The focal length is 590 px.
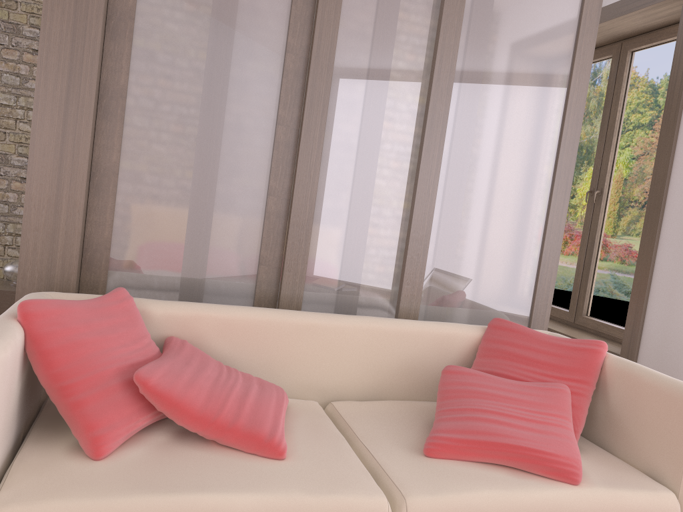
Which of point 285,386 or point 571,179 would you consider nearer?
point 285,386

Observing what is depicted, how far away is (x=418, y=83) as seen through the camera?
262cm

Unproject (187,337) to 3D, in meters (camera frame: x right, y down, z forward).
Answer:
(-0.56, 0.30, 2.15)

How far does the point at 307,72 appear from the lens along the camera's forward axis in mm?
2555

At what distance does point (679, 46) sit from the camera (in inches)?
142

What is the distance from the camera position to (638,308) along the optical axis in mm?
3706

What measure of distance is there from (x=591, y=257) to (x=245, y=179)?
3.21m

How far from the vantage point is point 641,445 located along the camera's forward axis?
6.79ft

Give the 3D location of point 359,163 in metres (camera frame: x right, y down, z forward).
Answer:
(0.08, -0.40, 2.58)

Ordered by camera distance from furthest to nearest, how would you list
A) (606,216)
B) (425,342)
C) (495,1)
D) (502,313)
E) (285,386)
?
(606,216)
(502,313)
(495,1)
(425,342)
(285,386)

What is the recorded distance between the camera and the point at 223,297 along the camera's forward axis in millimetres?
2526

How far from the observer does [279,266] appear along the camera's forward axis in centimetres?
257

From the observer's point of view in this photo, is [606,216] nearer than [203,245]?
No

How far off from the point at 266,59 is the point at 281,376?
1.30 metres

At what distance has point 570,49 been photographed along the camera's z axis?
2.77 m

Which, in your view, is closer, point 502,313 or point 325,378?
point 325,378

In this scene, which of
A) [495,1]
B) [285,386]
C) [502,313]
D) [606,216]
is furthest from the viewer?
[606,216]

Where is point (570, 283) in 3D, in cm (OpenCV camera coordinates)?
(188, 22, 486)

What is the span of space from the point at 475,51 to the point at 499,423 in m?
1.61

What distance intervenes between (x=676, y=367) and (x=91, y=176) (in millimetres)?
3266

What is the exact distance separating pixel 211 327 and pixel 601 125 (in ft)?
12.5

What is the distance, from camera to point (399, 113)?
8.57 ft

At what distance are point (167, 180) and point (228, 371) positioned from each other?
0.86m
